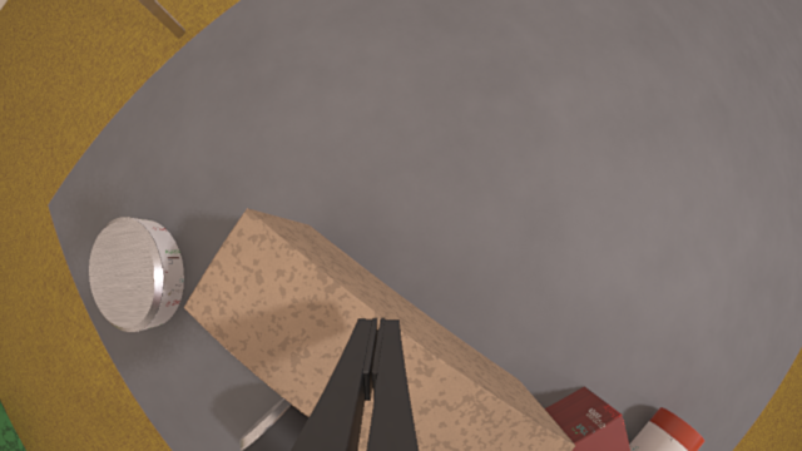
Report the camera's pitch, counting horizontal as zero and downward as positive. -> 86 degrees
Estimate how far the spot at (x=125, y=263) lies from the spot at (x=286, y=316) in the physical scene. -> 16.5 cm
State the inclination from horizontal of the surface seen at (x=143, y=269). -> 0 degrees
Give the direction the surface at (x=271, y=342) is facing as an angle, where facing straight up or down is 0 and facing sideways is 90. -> 0 degrees
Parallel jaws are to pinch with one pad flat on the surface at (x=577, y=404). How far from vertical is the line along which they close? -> 90 degrees
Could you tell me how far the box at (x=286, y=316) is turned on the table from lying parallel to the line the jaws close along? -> 36 degrees
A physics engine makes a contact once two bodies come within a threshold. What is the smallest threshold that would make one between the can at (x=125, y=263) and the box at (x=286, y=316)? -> 6.6 cm
